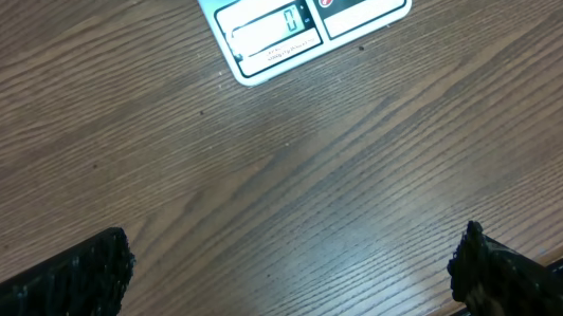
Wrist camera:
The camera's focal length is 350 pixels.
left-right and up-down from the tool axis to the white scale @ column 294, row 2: left: 0 cm / up: 4 cm
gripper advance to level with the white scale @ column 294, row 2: 20 cm
